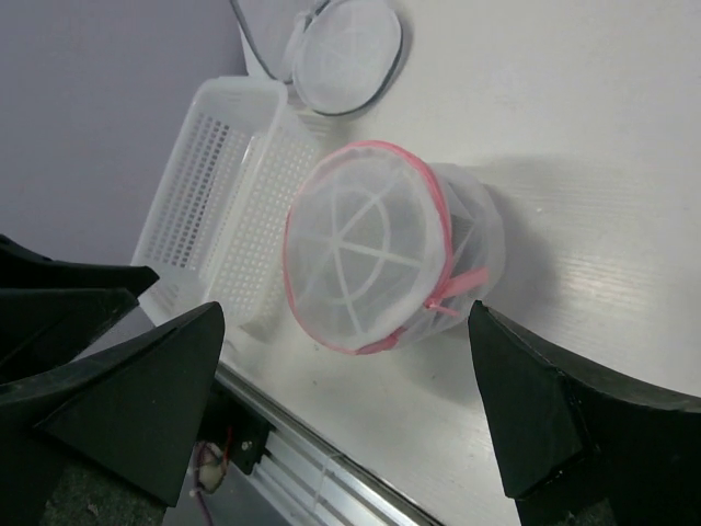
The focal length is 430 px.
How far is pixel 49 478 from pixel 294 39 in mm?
636

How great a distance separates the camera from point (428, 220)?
284mm

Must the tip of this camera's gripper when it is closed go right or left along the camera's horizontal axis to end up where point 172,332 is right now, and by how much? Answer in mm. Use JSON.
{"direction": "left", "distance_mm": 44}

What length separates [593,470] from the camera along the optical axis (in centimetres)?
6.9

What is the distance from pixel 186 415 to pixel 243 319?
47.9cm

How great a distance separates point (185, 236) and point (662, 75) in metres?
0.659

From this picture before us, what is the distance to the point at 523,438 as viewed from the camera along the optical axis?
100 mm

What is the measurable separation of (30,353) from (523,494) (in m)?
0.285

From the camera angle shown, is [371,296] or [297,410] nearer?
[371,296]

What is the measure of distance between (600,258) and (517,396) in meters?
0.276

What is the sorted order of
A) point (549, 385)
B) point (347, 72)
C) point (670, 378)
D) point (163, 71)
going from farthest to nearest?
point (163, 71)
point (347, 72)
point (670, 378)
point (549, 385)

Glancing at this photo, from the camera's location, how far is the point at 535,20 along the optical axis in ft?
1.376

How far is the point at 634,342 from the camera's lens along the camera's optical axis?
12.00 inches

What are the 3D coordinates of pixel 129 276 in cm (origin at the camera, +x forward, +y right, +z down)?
(32.0, -17.2, 1.2)

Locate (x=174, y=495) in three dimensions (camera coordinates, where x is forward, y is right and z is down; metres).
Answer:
(0.112, -0.049, 0.062)

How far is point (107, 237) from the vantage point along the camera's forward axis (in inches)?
28.67

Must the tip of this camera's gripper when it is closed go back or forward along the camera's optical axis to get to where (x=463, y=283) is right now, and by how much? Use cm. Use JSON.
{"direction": "forward", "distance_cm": 14.5}

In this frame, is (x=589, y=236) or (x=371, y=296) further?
(x=589, y=236)

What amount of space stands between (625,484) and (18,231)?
80.6cm

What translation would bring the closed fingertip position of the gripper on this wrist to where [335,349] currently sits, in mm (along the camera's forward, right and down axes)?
(173, -12, 48)

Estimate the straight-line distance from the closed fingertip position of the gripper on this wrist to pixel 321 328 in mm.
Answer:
188

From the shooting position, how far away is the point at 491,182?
1.350ft

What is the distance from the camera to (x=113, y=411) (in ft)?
0.278

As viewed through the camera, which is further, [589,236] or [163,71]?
[163,71]

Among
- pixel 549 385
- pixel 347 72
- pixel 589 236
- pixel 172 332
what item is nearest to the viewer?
pixel 549 385

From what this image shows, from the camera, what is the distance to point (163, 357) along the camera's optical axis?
0.347 ft

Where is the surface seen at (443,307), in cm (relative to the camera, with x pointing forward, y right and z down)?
(29.1, 5.7, 3.1)
